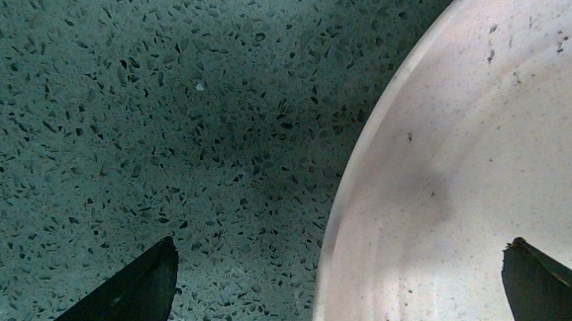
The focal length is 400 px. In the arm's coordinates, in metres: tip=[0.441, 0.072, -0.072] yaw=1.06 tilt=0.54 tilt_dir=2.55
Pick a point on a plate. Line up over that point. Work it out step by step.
Plate: at (489, 143)
Going straight down, the gripper lands at: (338, 252)
Gap right in the picture ≈ 0.046 m
Gap up in the picture ≈ 0.030 m
Picture right, in the arm's axes = (cos(yaw), sin(yaw)) = (cos(1.06), sin(1.06)) = (0.489, 0.872)
Picture up, in the arm's axes = (-sin(yaw), cos(yaw)) = (-0.872, 0.489)
Move = gap right * picture right + gap up * picture up = 0.046 * (0.489, 0.872) + 0.030 * (-0.872, 0.489) = (-0.004, 0.055) m
New position = tip + move = (0.441, 0.072) + (-0.004, 0.055) = (0.437, 0.127) m
Distance to move = sqrt((-0.004)^2 + 0.055^2) = 0.055 m
Lined up to begin with (within 0.02 m)? 0.055 >= 0.02, so no
